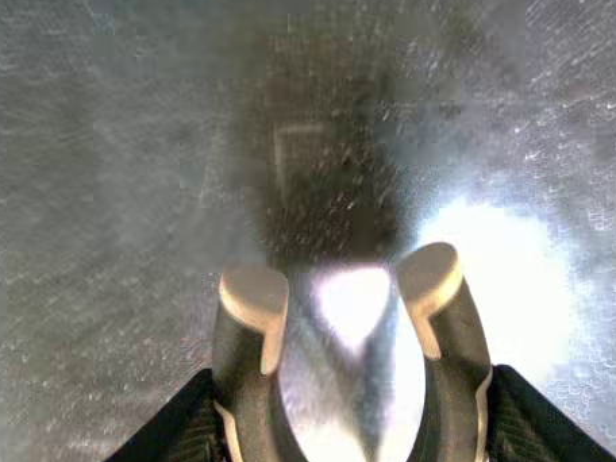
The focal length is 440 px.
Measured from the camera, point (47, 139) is 0.14 meters away.
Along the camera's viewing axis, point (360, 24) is 0.12 meters out.
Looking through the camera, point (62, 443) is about 0.17 meters away.
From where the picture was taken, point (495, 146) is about 0.13 meters away.
